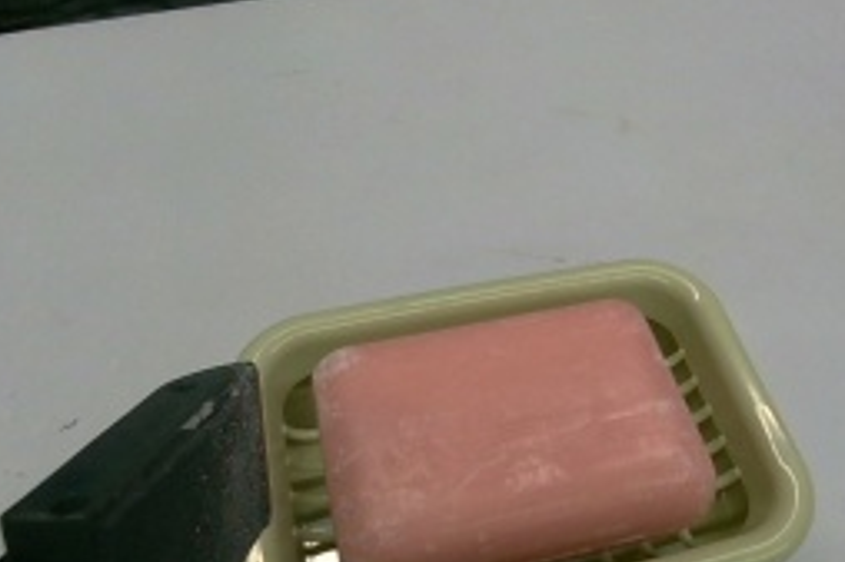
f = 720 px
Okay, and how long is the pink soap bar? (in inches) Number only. 2.9
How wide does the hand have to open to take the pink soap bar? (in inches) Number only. 2.0
